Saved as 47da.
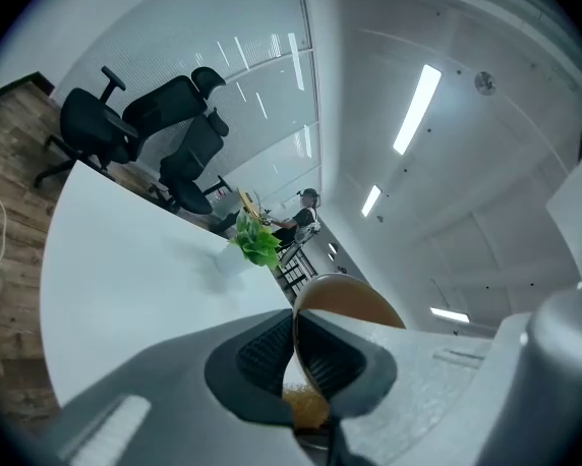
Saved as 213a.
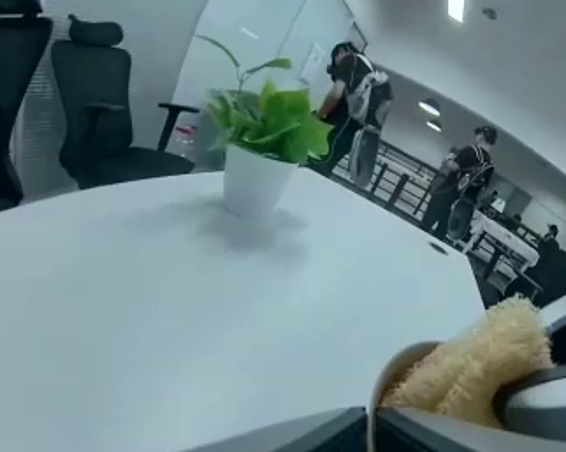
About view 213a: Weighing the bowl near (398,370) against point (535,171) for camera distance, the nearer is the bowl near (398,370).
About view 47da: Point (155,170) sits 1.35 meters from the camera.
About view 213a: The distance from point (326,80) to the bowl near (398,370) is 4.02 meters.
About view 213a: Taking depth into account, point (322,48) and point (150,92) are 2.21 meters apart.
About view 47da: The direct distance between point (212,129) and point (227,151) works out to 0.53 meters.
